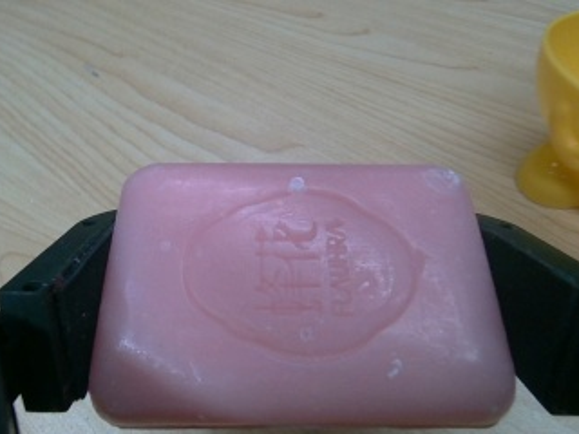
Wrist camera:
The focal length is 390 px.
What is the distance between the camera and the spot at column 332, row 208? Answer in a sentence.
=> The distance between the lens and the spot at column 332, row 208 is 7.9 cm.
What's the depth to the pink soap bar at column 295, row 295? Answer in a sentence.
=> The depth at the pink soap bar at column 295, row 295 is 7.1 cm.
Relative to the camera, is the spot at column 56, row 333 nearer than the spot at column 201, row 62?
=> yep
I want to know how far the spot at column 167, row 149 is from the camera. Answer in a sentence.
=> The distance between the lens and the spot at column 167, row 149 is 19.8 cm.
